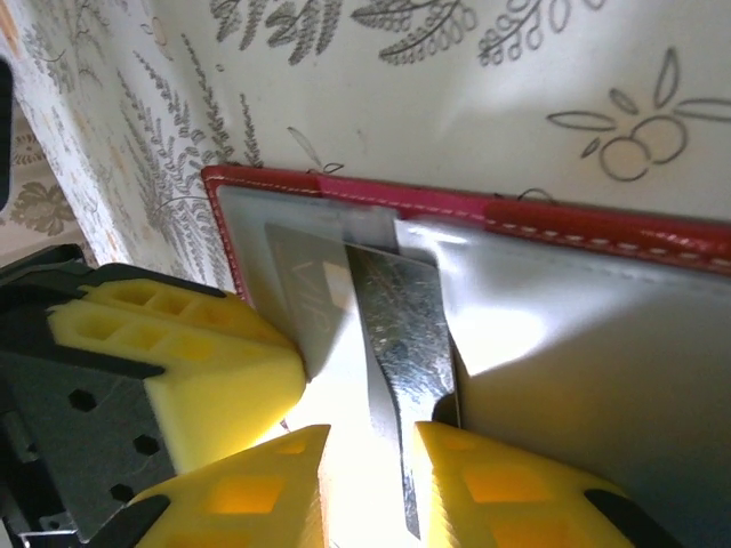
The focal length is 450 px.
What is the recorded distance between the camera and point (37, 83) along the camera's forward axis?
1.036ft

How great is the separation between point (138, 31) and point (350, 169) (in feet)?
0.325

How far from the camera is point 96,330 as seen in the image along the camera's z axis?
0.114 m

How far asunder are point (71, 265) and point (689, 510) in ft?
0.519

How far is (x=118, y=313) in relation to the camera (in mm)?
118

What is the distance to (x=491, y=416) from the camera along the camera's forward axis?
81mm

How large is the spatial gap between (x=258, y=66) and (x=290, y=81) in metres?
0.012

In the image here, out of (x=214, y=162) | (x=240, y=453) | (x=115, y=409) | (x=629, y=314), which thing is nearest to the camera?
(x=629, y=314)

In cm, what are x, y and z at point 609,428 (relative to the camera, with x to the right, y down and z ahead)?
(3.5, 2.3, 6.5)

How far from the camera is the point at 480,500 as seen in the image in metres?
0.070

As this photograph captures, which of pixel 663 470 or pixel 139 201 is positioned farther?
pixel 139 201

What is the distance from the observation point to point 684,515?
0.062 m

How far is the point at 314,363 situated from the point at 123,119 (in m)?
0.142

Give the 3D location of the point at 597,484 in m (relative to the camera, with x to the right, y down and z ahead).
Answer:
(0.033, 0.031, 0.064)

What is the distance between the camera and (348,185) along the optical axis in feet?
0.286

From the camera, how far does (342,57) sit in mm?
75

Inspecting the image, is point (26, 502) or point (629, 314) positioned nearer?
point (629, 314)

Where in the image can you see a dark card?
(394, 331)
